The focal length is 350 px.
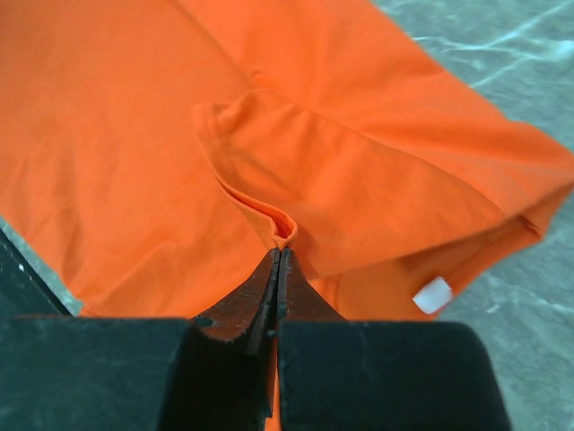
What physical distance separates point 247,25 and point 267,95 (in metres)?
0.07

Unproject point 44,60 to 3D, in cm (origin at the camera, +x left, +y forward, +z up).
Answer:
(21.8, 30.5, 13.4)

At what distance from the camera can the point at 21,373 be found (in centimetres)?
3.1

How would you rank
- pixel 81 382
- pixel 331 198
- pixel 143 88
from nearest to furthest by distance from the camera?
1. pixel 81 382
2. pixel 331 198
3. pixel 143 88

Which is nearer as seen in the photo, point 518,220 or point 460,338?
point 460,338

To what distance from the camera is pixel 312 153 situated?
235 millimetres

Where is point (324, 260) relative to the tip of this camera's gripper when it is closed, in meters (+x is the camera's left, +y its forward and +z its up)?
(-0.022, 0.044, -0.007)

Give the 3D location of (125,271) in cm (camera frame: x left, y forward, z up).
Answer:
(14.5, 30.2, -5.0)

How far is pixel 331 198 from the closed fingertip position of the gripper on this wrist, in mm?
80

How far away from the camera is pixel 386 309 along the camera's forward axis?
267 mm

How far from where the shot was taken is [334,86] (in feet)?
0.84

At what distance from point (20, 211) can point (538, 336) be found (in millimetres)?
440

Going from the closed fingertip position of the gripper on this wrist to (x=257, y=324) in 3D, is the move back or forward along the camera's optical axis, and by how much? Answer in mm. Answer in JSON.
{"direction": "back", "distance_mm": 74}

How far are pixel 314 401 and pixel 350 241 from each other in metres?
0.18

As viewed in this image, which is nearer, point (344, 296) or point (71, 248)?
point (344, 296)

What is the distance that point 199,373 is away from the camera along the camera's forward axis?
3.8 centimetres

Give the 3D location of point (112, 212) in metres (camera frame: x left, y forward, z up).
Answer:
(0.157, 0.303, 0.001)

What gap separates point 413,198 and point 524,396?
0.588 feet

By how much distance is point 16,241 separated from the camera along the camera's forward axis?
0.33 metres

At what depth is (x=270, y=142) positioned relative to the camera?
0.24 meters

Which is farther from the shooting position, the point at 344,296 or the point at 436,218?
the point at 344,296

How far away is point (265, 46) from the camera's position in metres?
0.27

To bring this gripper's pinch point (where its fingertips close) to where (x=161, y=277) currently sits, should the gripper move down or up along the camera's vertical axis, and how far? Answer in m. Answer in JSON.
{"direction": "down", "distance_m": 0.036}

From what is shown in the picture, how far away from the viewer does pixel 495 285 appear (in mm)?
255

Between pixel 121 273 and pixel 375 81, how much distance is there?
0.26 m

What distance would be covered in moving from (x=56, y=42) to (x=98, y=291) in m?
0.22

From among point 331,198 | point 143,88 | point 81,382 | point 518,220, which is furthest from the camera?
point 143,88
